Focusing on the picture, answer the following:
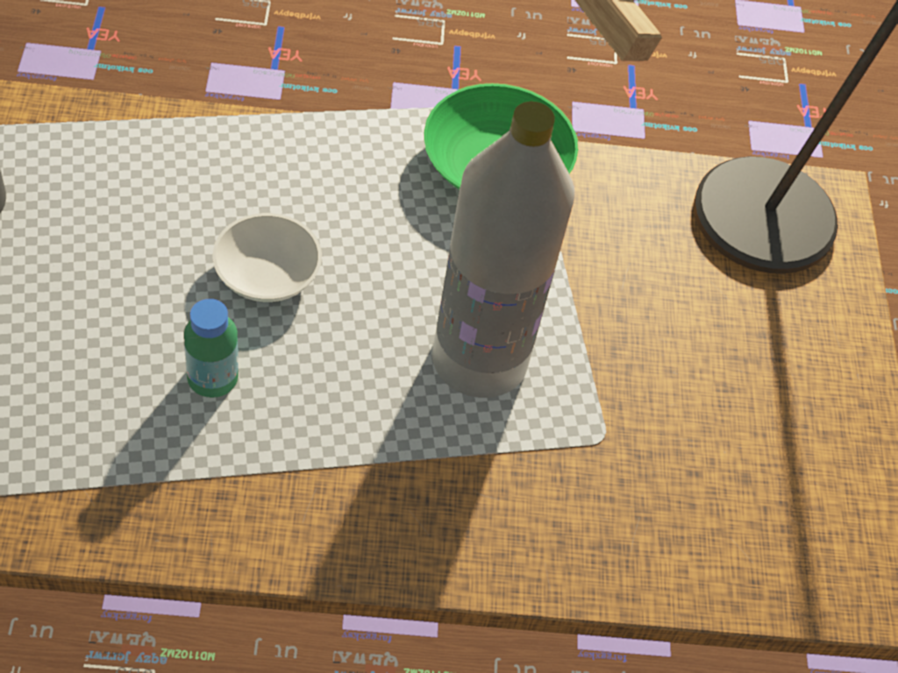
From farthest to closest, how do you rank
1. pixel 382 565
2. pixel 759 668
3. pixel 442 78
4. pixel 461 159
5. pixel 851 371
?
pixel 442 78 → pixel 759 668 → pixel 461 159 → pixel 851 371 → pixel 382 565

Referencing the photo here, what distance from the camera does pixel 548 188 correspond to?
3.392ft

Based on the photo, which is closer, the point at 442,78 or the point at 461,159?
the point at 461,159

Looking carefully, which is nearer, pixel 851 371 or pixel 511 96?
pixel 851 371

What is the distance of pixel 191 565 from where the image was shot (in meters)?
1.11

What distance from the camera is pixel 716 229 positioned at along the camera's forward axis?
4.438 feet

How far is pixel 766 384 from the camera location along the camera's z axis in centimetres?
127.6

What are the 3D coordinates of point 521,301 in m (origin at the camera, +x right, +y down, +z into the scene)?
(0.058, -0.028, 1.118)

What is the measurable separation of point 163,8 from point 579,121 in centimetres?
75.9

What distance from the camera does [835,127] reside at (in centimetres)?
247.2

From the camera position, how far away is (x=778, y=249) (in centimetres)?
134.6

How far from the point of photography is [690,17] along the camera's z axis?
2597mm

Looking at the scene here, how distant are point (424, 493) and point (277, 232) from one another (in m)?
0.29

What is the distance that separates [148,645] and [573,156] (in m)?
0.88

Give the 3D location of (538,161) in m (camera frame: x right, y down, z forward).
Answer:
(0.066, -0.128, 1.019)

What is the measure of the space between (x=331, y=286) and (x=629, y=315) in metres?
0.28

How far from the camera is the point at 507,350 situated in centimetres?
117.5
